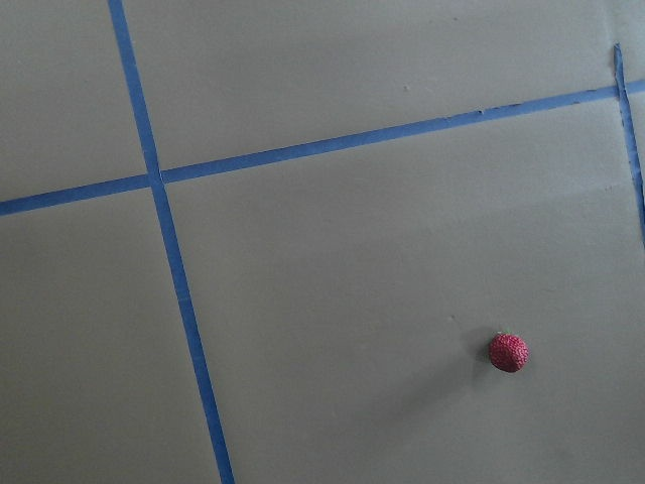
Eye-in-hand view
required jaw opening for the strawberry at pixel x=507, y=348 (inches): 1
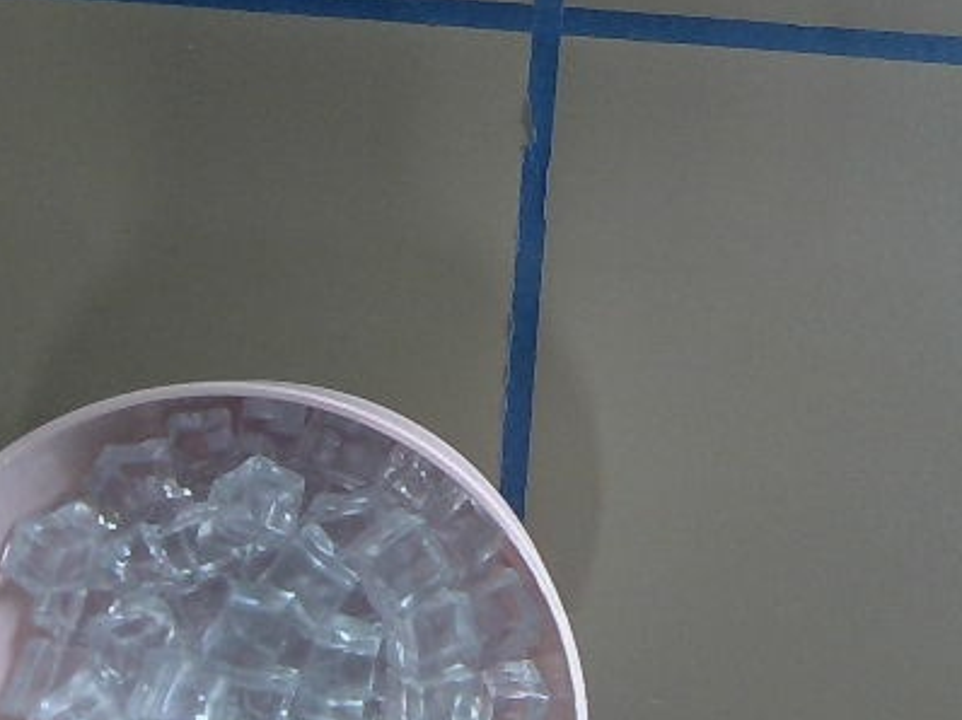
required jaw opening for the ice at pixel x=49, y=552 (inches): 1
